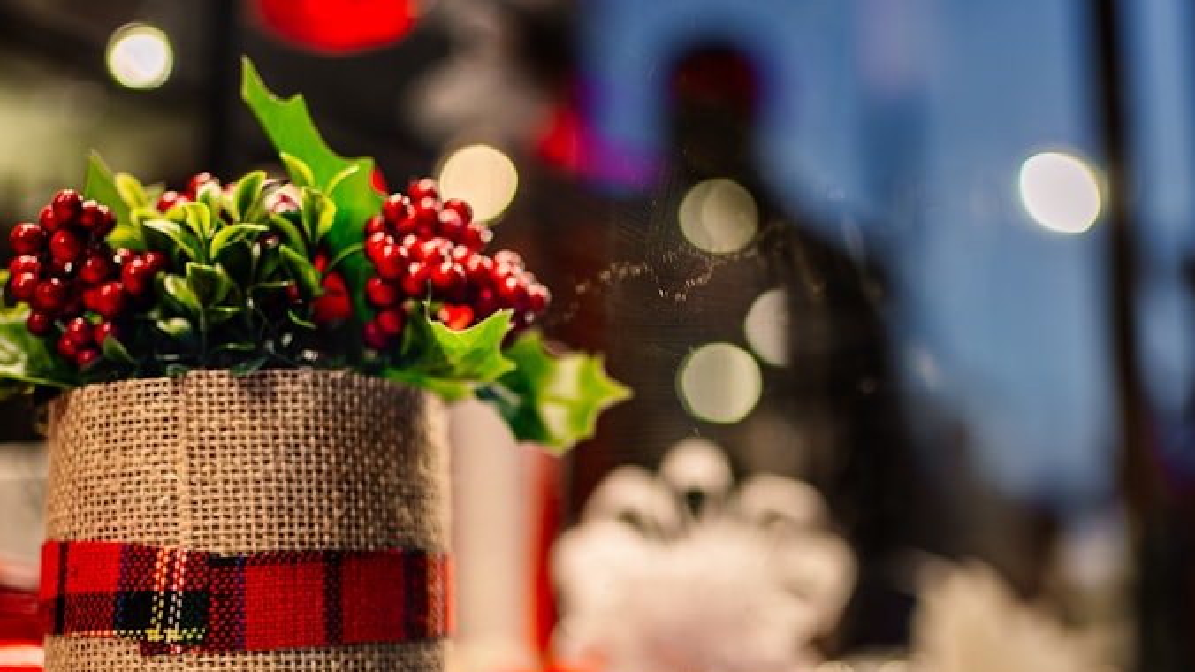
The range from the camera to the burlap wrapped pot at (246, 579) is 582 mm.
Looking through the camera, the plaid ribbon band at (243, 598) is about 581 mm away.
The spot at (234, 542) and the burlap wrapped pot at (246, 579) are 10 mm apart.
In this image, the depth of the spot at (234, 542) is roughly 581 mm.
